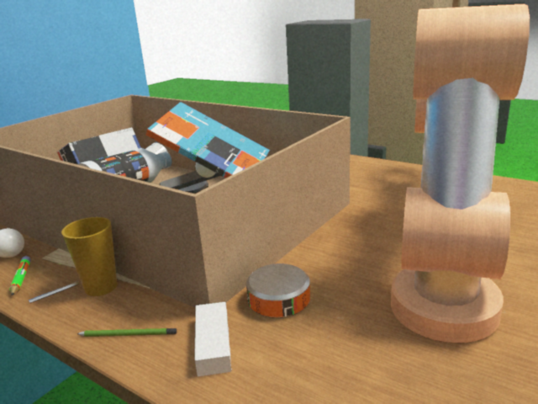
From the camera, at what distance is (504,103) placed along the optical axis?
3.17m

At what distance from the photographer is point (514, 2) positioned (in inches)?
115.41

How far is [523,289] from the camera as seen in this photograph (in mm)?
641

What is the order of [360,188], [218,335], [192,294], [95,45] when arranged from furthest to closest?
[95,45] > [360,188] > [192,294] > [218,335]

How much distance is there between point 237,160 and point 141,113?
446 millimetres

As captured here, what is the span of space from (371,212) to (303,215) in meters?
0.17

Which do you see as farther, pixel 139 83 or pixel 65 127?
pixel 139 83

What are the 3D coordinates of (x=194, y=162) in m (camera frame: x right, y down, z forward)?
(-0.176, -0.093, 1.133)

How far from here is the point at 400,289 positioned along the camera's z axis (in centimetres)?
59.9

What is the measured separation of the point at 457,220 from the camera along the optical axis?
0.52 m

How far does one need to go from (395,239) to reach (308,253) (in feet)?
0.48

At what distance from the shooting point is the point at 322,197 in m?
0.83

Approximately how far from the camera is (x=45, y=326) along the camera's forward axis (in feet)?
2.07

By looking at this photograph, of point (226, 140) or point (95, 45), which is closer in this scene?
point (226, 140)

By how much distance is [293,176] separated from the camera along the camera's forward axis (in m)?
0.74

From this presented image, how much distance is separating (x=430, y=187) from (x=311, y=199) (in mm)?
279

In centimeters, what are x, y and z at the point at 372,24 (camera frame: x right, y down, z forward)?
(50.0, -85.3, 230.5)

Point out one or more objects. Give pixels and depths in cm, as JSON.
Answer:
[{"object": "book", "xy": [206, 140], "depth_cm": 85.2}, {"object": "cup", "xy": [92, 254], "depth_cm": 65.5}]
